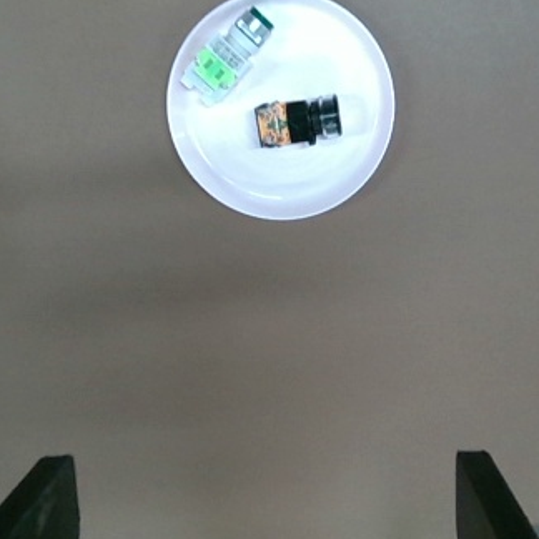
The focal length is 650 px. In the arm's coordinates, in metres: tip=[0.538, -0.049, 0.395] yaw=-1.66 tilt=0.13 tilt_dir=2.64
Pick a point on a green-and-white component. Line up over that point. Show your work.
Green-and-white component: at (225, 60)
Spot straight below the gripper: (313, 193)
Offset right in the picture ≈ -0.067 m
Offset up in the picture ≈ 0.110 m
Picture right, in the arm's axes = (cos(yaw), sin(yaw)) = (cos(-1.66), sin(-1.66)) = (-0.089, -0.996)
Picture up, in the arm's axes = (-sin(yaw), cos(yaw)) = (0.996, -0.089)
Move = offset right × picture right + offset up × picture up = -0.067 × (-0.089, -0.996) + 0.110 × (0.996, -0.089) = (0.116, 0.057) m
New position = tip + move = (0.538, -0.049) + (0.116, 0.057) = (0.654, 0.008) m
Length of the move = √(0.116² + 0.057²) = 0.129 m
Lined up before moving (within 0.02 m)? 0.129 ≥ 0.02, so no
